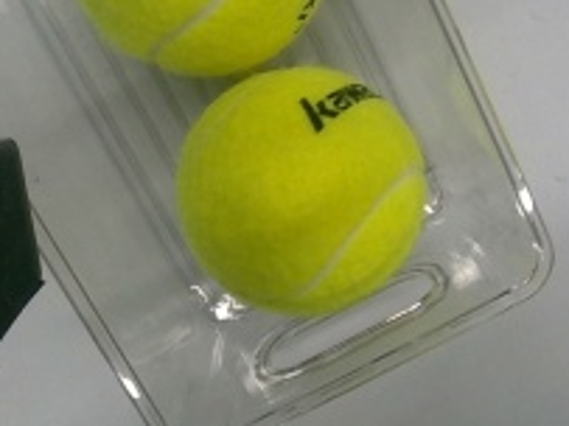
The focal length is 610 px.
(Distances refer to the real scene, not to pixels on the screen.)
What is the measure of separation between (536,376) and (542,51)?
0.387ft

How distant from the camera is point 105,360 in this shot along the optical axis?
21.6 centimetres

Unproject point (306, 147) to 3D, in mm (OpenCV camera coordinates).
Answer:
(5, -15, 140)

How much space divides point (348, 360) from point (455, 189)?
0.235ft

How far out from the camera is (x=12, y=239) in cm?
8.5

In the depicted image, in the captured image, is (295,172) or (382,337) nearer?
(295,172)

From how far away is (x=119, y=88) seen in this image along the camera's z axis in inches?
7.69

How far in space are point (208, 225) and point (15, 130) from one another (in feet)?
0.290

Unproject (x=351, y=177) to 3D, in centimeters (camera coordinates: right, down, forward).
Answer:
(1.6, -0.8, 14.1)

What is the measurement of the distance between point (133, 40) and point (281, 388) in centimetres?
13.3

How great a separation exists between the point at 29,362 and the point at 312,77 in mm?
143

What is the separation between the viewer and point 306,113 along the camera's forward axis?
0.469ft

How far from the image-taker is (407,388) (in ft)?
0.730

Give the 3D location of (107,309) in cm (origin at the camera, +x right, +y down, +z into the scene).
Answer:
(-6.0, 3.3, 21.2)

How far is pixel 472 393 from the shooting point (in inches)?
8.82

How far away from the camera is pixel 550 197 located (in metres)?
0.209

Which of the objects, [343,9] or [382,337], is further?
[382,337]

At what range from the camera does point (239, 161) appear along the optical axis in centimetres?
14.2

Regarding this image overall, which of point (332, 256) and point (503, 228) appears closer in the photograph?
point (332, 256)

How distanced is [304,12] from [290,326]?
111 millimetres

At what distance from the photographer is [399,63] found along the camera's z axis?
0.197 m

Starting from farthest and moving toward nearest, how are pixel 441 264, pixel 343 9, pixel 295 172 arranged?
pixel 441 264
pixel 343 9
pixel 295 172

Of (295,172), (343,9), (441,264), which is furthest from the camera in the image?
(441,264)
